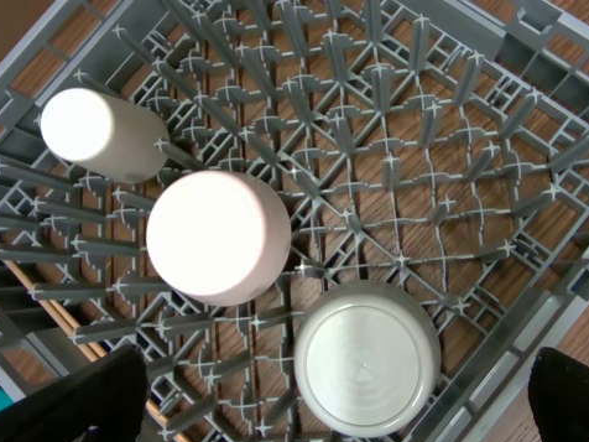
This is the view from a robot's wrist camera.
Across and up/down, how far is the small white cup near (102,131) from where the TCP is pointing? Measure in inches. left 7.2, up 0.3
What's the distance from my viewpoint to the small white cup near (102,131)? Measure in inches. 12.0
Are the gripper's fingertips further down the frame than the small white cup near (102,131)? yes
